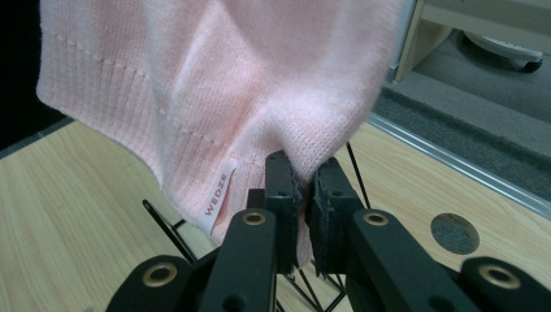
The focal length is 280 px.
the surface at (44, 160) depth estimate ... 0.437 metres
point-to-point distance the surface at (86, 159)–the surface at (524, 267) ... 0.575 metres
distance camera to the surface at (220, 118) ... 0.145 metres
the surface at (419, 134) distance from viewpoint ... 1.182 metres
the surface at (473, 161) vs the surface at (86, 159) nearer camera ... The surface at (86, 159)
